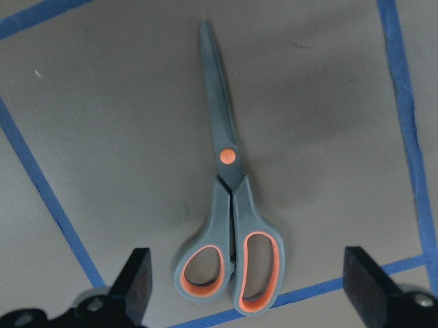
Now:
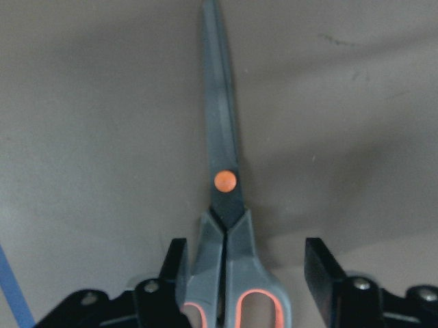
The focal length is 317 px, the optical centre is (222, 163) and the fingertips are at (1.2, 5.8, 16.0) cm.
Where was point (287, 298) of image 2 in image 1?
[279, 236]
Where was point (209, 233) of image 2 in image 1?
[218, 194]
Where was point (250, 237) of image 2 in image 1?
[249, 195]
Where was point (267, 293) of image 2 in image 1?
[265, 234]
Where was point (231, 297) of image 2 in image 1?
[239, 239]
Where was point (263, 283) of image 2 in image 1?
[261, 227]
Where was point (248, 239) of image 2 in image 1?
[248, 197]
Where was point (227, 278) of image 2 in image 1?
[235, 225]
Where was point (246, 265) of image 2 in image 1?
[248, 215]
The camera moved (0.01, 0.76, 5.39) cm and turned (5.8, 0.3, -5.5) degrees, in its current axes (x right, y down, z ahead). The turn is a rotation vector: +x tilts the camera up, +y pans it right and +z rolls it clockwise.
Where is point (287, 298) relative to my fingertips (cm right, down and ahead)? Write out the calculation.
Match in image 1: (279, 236)
Lens distortion: small
Corrected for the turn = (279, 236) rotated by (-5.8, -0.3, 5.5) degrees = (270, 276)
Parallax in y = 276 − 298 = -22 px
Pixels from centre = 276 − 163 = 113 px
Depth = (focal length × move down − pixels from centre × move ahead) ÷ parallax = (317 × 0.76 − 113 × 5.39) ÷ (-22) = (240.92 − 609.07) ÷ (-22) = -368.15 ÷ (-22) = 16.7 cm
Right of the camera = (x − centre x) × depth ÷ focal length = (287 − 222) × 16.7 ÷ 317 = 3.4 cm
Down from the camera = (y − centre y) × depth ÷ focal length = (298 − 163) × 16.7 ÷ 317 = 7.1 cm
Offset = (right, down, depth) − fingertips = (3.4, 7.1, 16.7) − (1.2, 5.8, 16.0) = (2.2, 1.3, 0.7) cm
Would the fingertips close on that exact spot? maybe
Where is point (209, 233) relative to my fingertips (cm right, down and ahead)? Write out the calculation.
Match in image 1: (218, 194)
Lens distortion: small
Corrected for the turn = (218, 194) rotated by (-5.8, -0.3, 5.5) degrees = (212, 226)
Parallax in y = 226 − 233 = -7 px, too small to triangulate
Estimated depth ≈ 15.5 cm
Right of the camera = (x − centre x) × depth ÷ focal length = (209 − 222) × 15.5 ÷ 317 = -0.6 cm
Down from the camera = (y − centre y) × depth ÷ focal length = (233 − 163) × 15.5 ÷ 317 = 3.4 cm
Offset = (right, down, depth) − fingertips = (-0.6, 3.4, 15.5) − (1.2, 5.8, 16.0) = (-1.8, -2.4, -0.5) cm
Would the fingertips close on that exact spot? no
